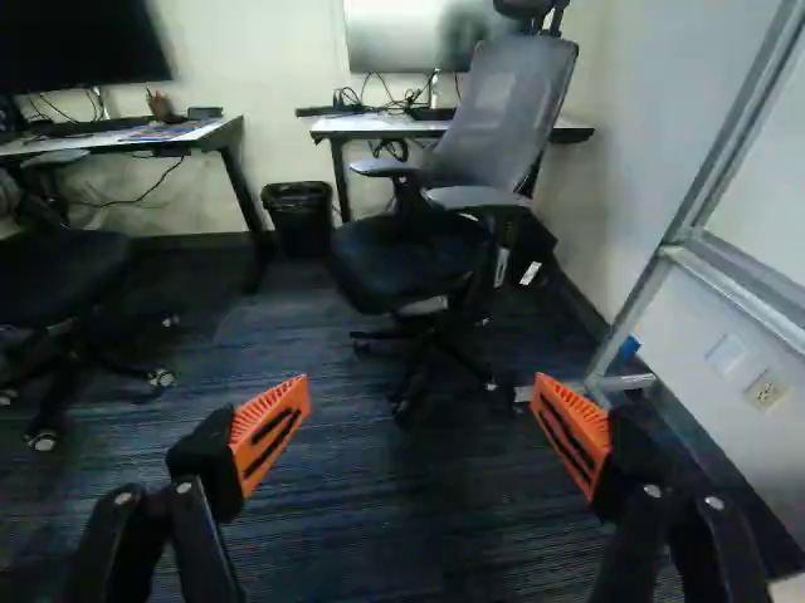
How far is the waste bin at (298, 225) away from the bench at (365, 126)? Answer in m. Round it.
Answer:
Best guess: 0.7 metres.
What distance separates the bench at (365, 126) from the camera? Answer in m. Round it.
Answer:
Maybe 1.3 metres.
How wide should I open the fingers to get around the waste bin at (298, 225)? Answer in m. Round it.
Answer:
I'd estimate 0.3 metres.
